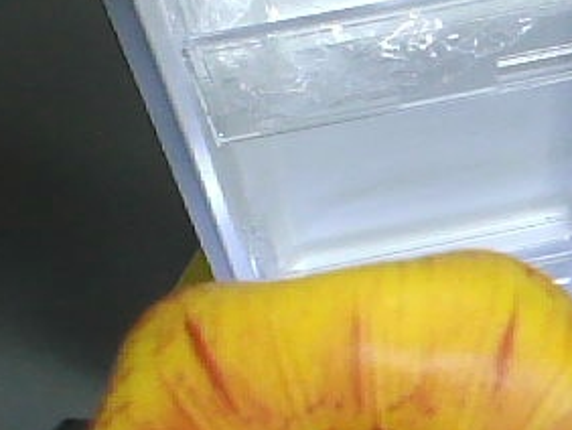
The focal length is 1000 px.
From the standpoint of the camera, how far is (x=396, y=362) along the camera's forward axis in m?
0.096

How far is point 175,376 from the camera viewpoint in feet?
0.323

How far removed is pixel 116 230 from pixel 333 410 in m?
1.308

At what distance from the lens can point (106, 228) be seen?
54.64 inches

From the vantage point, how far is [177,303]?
107 millimetres

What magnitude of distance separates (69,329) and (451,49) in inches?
34.71

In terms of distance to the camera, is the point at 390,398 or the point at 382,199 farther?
the point at 382,199

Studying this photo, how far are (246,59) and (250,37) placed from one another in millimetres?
20

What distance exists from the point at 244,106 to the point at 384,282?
0.442 metres

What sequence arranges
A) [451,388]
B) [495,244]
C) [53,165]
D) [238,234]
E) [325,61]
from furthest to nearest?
[53,165]
[495,244]
[238,234]
[325,61]
[451,388]

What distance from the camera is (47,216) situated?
1416 millimetres

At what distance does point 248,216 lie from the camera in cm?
71.6

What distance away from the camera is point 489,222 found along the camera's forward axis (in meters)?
0.795

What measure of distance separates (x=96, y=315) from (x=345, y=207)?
0.642 meters

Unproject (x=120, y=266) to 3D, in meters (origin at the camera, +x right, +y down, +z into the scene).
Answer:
(-0.217, 0.069, 1.348)

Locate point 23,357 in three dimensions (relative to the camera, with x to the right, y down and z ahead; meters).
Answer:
(-0.328, 0.181, 1.293)

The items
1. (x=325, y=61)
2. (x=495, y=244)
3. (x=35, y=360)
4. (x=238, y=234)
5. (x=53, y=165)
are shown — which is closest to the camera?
(x=325, y=61)

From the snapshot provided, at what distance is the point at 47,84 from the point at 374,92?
1.097m

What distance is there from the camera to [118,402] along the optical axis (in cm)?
10.1

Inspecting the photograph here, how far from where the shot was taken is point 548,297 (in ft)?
0.333

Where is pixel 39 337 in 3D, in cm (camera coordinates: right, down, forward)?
(-31.1, 15.7, 130.5)

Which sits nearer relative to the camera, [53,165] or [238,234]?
[238,234]
